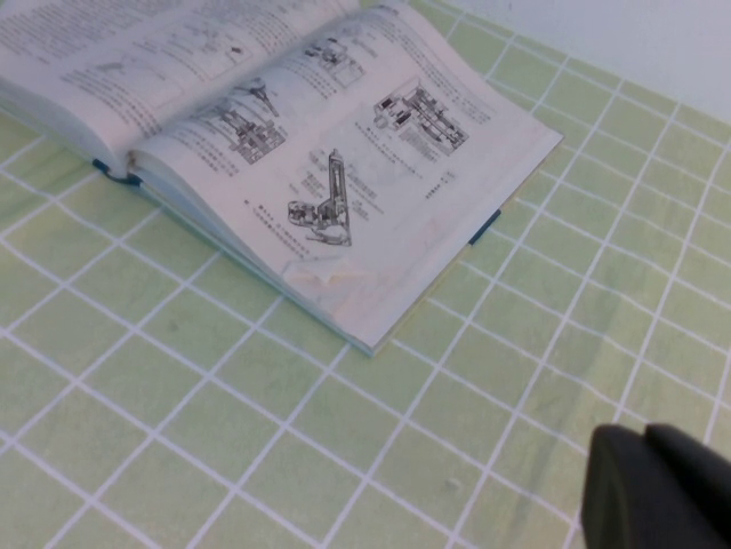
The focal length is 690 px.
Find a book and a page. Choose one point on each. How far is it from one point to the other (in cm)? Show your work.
Book: at (318, 134), depth ≈ 45.3 cm
Page: at (351, 165), depth ≈ 45.3 cm
Offset in the image plane ≈ 2.9 cm
Depth offset = 45.3 - 45.3 = 0.0 cm
Straight-line distance = sqrt(offset in the image plane^2 + depth offset^2) = sqrt(2.9^2 + 0.0^2) = 2.9 cm
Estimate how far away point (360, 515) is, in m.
0.33
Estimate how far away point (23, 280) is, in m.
0.38
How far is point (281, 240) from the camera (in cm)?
40.6
